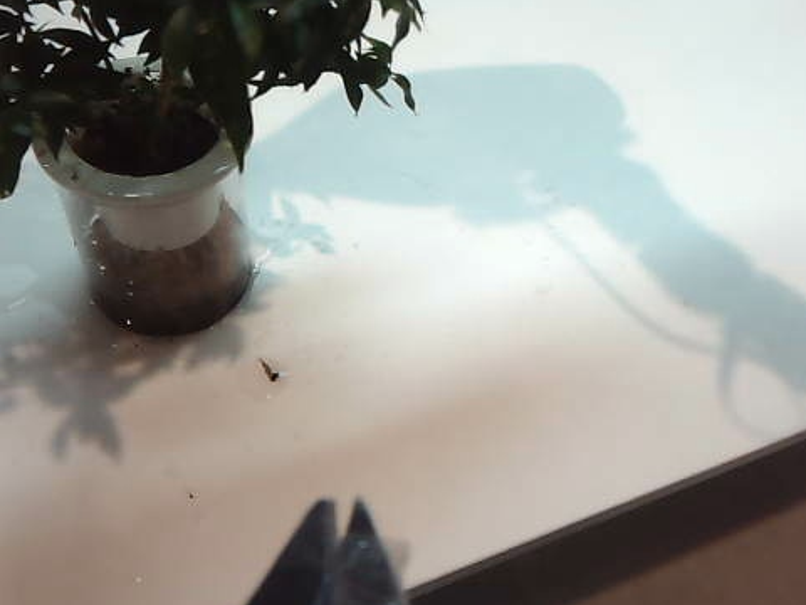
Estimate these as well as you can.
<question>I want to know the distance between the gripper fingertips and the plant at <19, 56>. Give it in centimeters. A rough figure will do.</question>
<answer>30 cm</answer>
